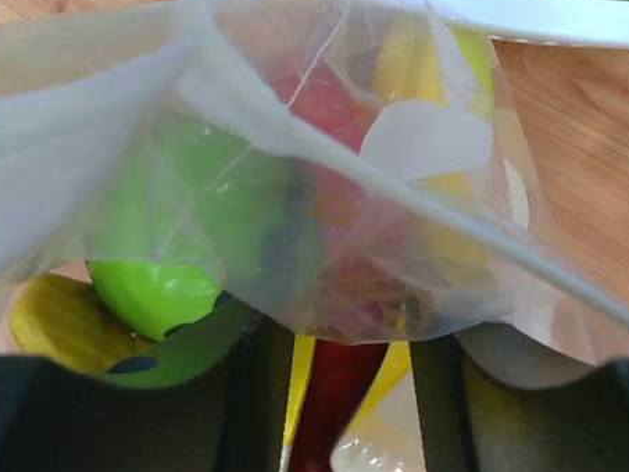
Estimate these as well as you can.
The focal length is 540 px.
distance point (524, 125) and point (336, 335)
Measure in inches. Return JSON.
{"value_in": 5.9}

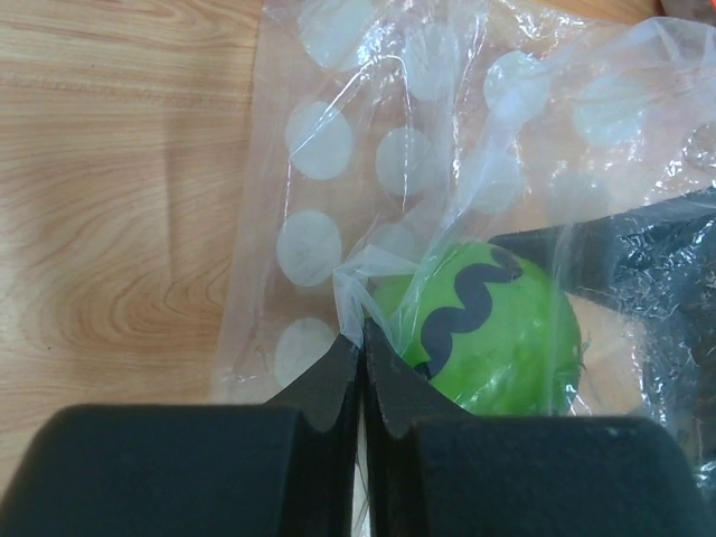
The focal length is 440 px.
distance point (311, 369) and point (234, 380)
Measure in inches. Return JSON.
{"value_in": 2.8}

